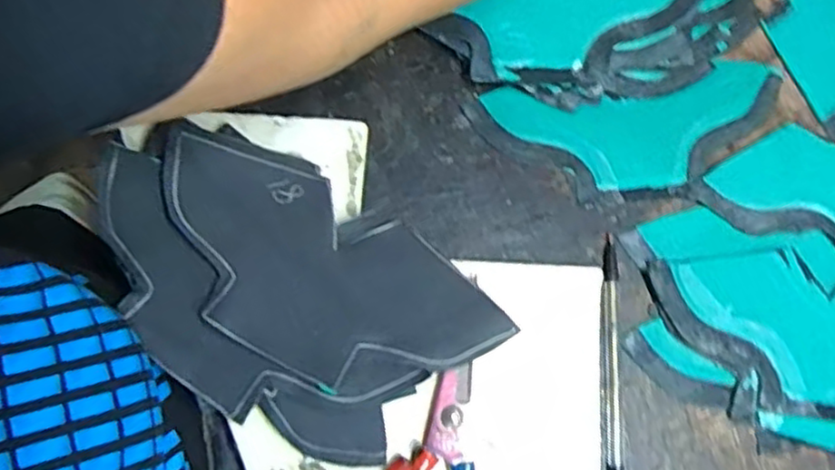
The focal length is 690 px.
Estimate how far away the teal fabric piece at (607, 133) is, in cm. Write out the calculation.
Edges: (485, 107), (768, 72)
Physical size ≈ 17.4 cm
Size in pixels = √((768 - 485)² + (107 - 72)²) = 285 px
Distance from the camera = focal length × physical size / size in pixels = 690 × 17.4 / 285 = 42.1 cm
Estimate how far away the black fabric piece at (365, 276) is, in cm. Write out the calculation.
Edges: (176, 136), (507, 339)
Physical size ≈ 19.4 cm
Size in pixels = √((507 - 176)² + (339 - 136)²) = 388 px
Distance from the camera = focal length × physical size / size in pixels = 690 × 19.4 / 388 = 34.5 cm
